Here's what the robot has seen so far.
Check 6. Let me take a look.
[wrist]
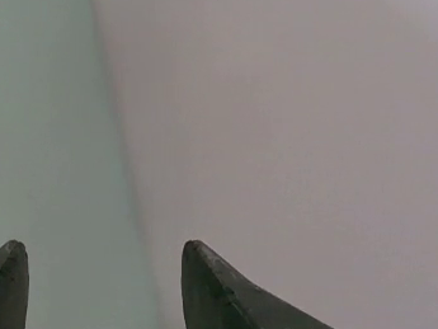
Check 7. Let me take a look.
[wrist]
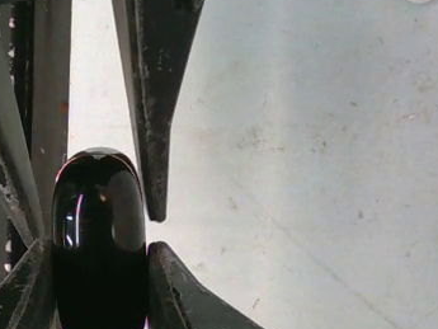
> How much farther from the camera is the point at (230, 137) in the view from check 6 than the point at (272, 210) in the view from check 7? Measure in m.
0.343 m
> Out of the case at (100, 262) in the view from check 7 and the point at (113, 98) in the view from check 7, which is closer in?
the case at (100, 262) in the view from check 7
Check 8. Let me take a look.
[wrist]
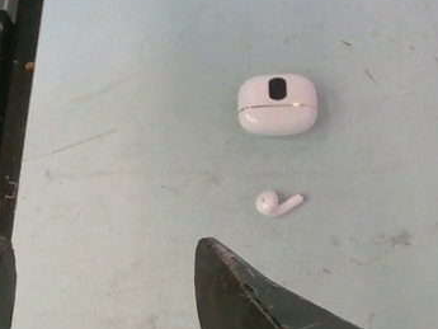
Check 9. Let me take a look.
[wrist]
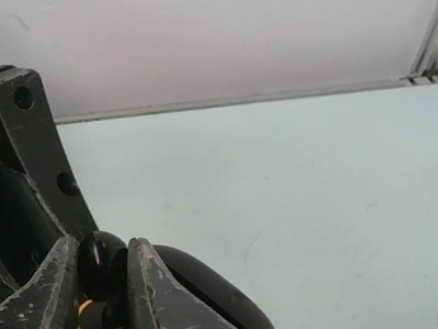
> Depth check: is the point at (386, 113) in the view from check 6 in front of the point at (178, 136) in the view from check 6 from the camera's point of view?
yes
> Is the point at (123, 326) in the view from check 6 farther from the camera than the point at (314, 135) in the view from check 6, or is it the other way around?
the point at (123, 326) in the view from check 6
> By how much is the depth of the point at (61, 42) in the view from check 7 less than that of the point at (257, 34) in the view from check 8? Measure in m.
0.131 m
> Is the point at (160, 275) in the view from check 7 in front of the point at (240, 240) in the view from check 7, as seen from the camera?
yes
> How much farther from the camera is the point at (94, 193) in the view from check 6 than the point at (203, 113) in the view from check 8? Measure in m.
0.266 m
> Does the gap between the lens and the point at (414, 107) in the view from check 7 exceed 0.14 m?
yes
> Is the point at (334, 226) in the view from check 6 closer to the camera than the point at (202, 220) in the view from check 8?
no
